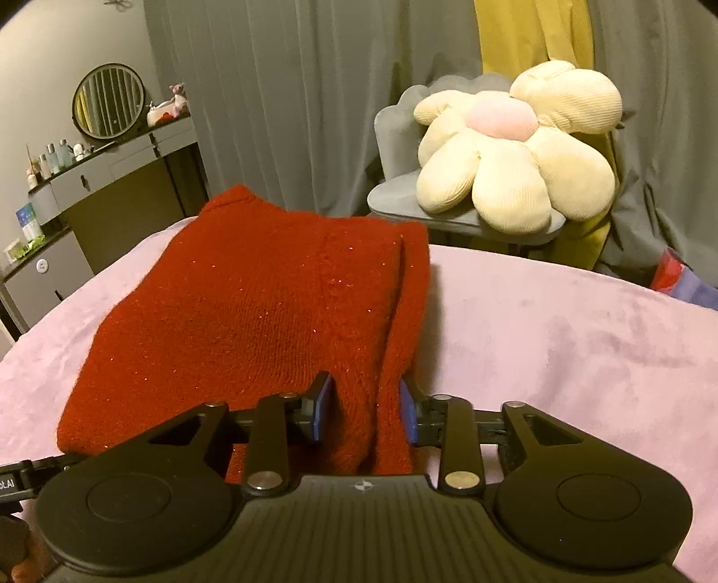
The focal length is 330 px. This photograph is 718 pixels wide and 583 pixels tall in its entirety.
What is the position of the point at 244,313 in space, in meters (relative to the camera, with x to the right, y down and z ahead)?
(-0.063, 0.005, 0.169)

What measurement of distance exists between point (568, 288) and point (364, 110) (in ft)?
2.888

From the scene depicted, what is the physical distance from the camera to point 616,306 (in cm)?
24.6

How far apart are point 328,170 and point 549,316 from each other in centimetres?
101.9

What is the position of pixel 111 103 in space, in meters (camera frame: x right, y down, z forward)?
(-1.314, -1.040, 1.120)

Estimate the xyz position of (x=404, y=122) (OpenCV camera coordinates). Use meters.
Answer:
(0.104, -0.468, 0.770)

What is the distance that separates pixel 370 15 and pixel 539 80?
0.552m

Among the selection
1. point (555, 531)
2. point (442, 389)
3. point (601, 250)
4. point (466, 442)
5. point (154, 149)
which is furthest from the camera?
point (154, 149)

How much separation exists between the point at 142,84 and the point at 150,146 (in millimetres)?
544

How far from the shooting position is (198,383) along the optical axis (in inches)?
5.67

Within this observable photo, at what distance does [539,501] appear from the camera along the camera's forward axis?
4.6 cm

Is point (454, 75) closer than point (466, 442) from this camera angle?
No

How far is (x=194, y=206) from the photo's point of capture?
1.760m

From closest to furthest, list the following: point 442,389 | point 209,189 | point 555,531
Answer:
point 555,531, point 442,389, point 209,189

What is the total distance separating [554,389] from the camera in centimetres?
18.4

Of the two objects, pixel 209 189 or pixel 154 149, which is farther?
pixel 209 189

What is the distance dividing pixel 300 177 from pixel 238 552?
1.273 m

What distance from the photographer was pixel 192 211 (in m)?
1.782

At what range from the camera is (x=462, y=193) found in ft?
1.873

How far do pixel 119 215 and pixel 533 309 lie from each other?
74.36 inches

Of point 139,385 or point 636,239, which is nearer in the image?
point 139,385

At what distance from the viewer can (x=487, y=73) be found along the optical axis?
31.29 inches

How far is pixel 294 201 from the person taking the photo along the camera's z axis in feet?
4.141
